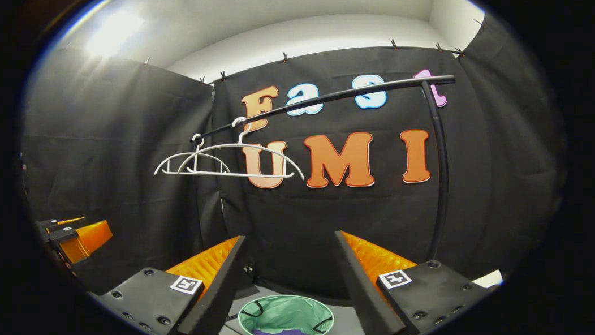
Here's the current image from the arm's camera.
In this photo, does the spot at pixel (228, 138) lie less than 50 cm from the point the shot was taken from? Write 1 for yes and 0 for no. 0
Distance of the rail at (340, 95) from the lens? Estimated at 35.5 cm.
Compared with the spot at pixel (399, 121), is the spot at pixel (189, 101) farther from the camera? Write 1 for yes and 0 for no. 1
Is it more than 58 cm from the camera to the spot at pixel (359, 80)? Write 1 for yes and 0 for no. 1
